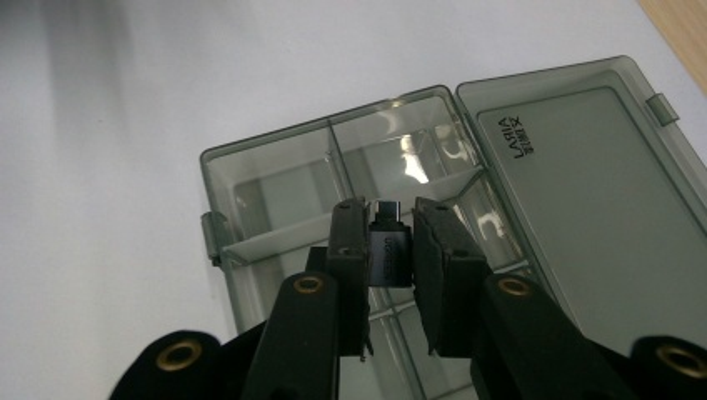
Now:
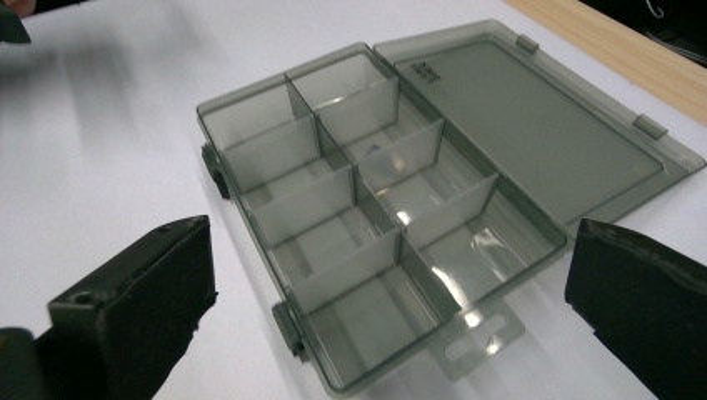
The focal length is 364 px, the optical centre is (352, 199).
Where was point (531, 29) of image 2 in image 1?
[673, 80]
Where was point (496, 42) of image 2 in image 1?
[619, 91]
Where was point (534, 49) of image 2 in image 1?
[669, 121]
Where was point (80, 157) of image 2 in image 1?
[53, 151]
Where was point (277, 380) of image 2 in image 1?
out of view
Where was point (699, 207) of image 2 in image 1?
out of view
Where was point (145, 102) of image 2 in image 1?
[141, 79]
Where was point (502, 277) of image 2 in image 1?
out of view
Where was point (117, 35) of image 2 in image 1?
out of view
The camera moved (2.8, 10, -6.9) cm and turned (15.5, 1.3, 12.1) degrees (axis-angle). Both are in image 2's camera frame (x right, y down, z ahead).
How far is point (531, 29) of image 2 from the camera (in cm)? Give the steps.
In image 1: (673, 80)
Lens distortion: small
Without the rotation = (673, 80) rotated by (-15.5, -1.3, -12.1) degrees = (618, 126)
Shift in y = 126 - 29 = 97 px
Pixels from centre = 126 - 199 = -73 px
Depth = (focal length * move down - pixels from centre * move ahead) / shift = (364 * 10 - (-73) * (-6.9)) / 97 = (3640 - 503.7) / 97 = 3136.3 / 97 = 32.3 cm
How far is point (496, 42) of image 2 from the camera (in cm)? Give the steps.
In image 1: (619, 91)
Lens distortion: small
Without the rotation = (619, 91) rotated by (-15.5, -1.3, -12.1) degrees = (575, 145)
Shift in y = 145 - 42 = 103 px
Pixels from centre = 145 - 199 = -54 px
Depth = (focal length * move down - pixels from centre * move ahead) / shift = (364 * 10 - (-54) * (-6.9)) / 103 = (3640 - 372.6) / 103 = 3267.4 / 103 = 31.7 cm
